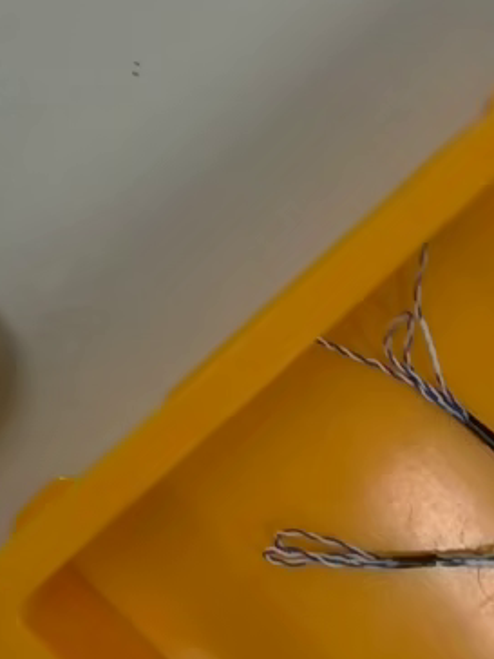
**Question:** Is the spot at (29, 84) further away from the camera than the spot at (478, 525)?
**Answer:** no

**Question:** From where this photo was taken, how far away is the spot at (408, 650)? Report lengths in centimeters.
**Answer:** about 30.0 cm

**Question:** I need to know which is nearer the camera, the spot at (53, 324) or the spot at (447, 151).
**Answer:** the spot at (447, 151)

